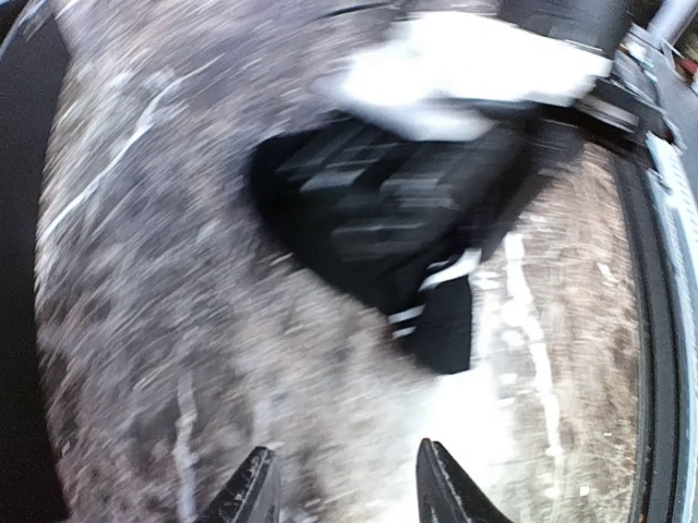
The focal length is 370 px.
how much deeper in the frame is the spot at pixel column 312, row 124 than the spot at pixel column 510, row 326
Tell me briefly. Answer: The spot at pixel column 312, row 124 is 42 mm farther back.
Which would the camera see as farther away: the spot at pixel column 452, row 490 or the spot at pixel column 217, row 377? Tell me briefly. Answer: The spot at pixel column 217, row 377 sits farther back.
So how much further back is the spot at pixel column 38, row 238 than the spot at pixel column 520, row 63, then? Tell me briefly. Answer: 88 mm.
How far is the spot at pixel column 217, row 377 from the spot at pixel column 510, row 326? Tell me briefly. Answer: Estimated: 141 mm.
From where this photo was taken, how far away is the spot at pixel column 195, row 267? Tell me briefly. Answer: That's 167 mm.
